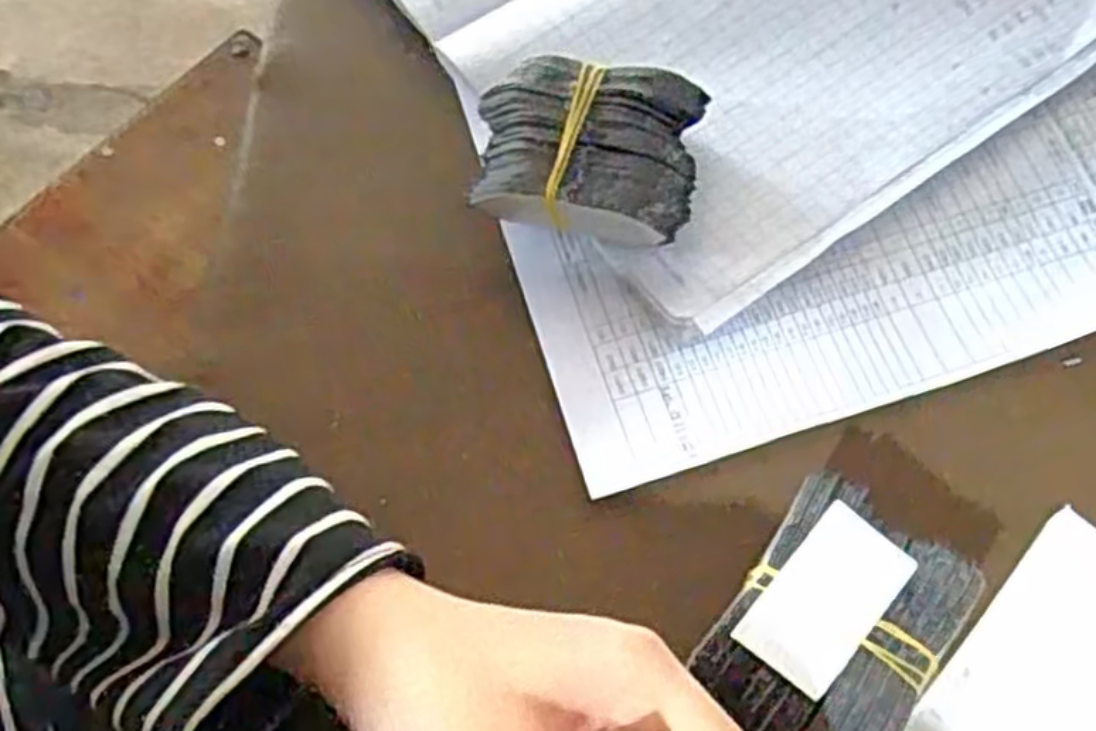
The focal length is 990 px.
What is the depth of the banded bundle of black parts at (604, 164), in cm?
37.1
